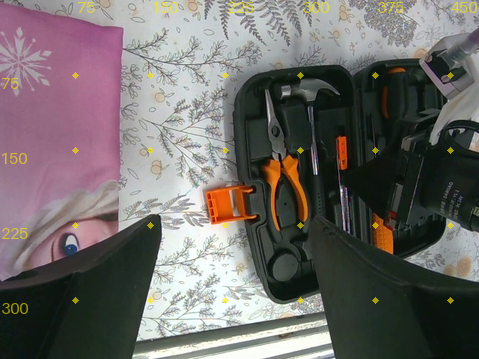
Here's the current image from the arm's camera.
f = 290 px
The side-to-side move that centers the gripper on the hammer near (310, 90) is 3.1 in to the right.
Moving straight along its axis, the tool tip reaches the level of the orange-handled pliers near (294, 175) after 5.0 in.
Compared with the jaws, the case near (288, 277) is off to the right.
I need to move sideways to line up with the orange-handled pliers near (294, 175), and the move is 2.4 in to the right.
